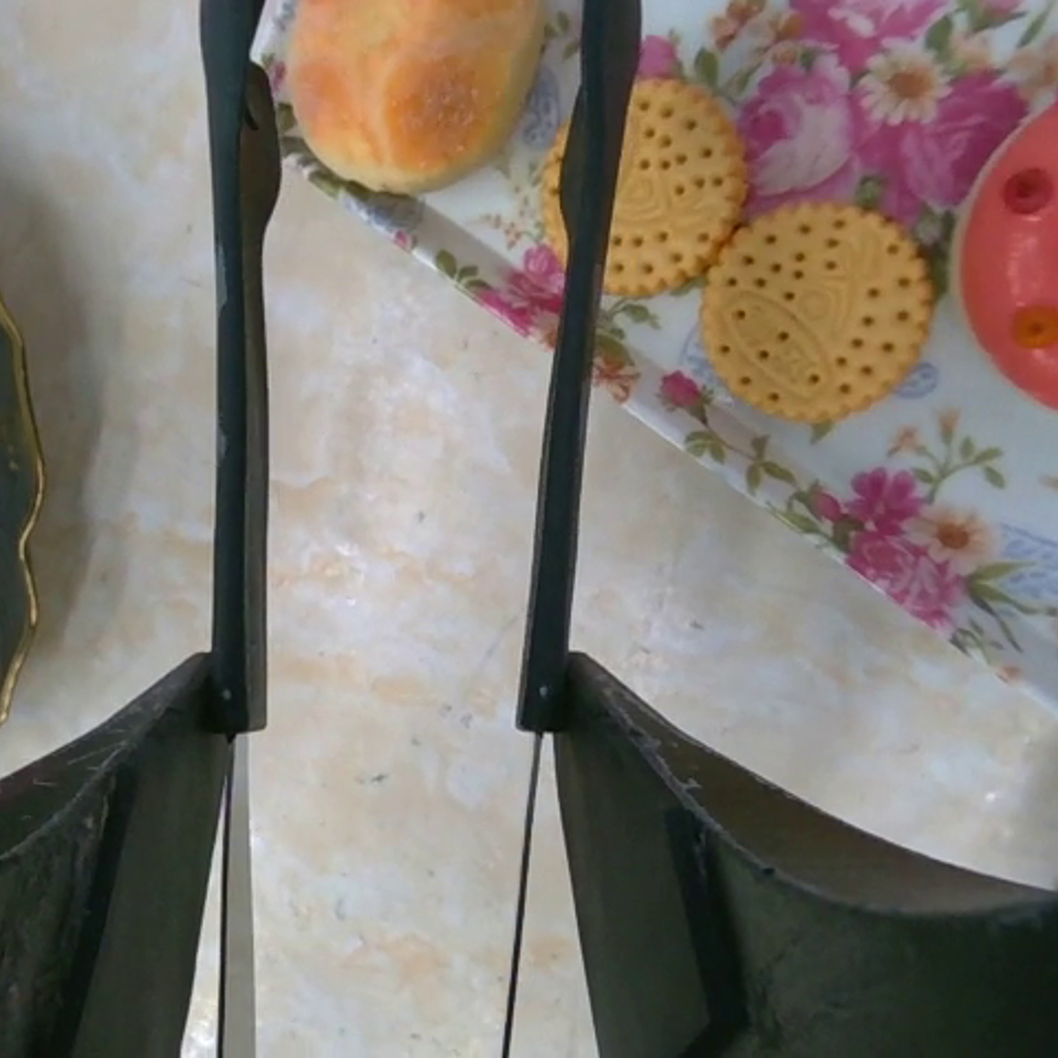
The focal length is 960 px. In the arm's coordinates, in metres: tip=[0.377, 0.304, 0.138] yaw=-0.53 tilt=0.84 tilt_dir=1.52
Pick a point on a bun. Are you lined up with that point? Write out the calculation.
Bun: pixel (406, 67)
Going straight down, the gripper lands at: (603, 556)
Offset right in the picture ≈ -0.035 m
Offset up in the picture ≈ 0.116 m
Picture right, in the arm's axes = (cos(yaw), sin(yaw)) = (cos(-0.53), sin(-0.53)) = (0.863, -0.506)
Picture up, in the arm's axes = (-sin(yaw), cos(yaw)) = (0.506, 0.863)
Move = offset right · picture right + offset up · picture up = -0.035 · (0.863, -0.506) + 0.116 · (0.506, 0.863) = (0.028, 0.118) m
Goal = tip + move = (0.377, 0.304) + (0.028, 0.118) = (0.405, 0.422) m
Distance to move = √(0.028² + 0.118²) = 0.121 m
Lined up (within 0.02 m)? 0.121 ≥ 0.02, so no
